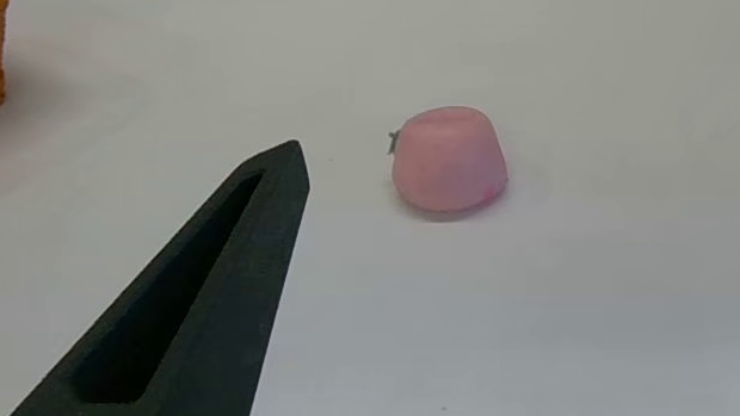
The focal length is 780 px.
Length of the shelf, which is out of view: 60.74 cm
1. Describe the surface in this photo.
It is a plain, smooth, whitish surface.
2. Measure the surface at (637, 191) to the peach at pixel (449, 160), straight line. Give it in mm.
about 114 mm
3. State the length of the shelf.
The shelf is 60.74 cm long.
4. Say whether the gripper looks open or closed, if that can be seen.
Can't tell; only one finger is clearly visible.
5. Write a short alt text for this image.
A rounded pink object with a small dark stem-like bit sits on a pale surface near a black gripper finger.
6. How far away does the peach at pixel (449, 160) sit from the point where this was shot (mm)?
about 425 mm
